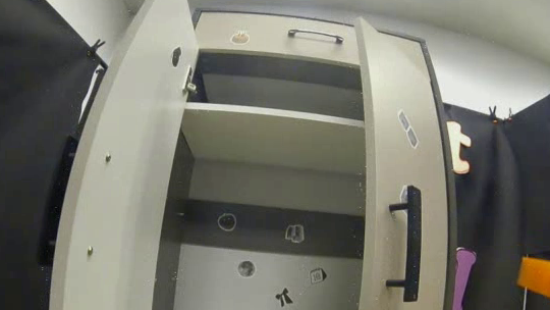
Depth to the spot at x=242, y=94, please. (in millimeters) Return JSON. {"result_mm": 735}
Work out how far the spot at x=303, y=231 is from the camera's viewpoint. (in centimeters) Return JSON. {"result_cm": 68.1}
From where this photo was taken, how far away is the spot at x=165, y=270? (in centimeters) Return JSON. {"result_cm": 50.2}
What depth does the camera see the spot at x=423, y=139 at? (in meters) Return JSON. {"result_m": 0.425}
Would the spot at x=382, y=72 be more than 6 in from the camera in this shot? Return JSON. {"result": true}
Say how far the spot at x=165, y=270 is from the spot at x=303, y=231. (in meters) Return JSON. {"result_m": 0.310}
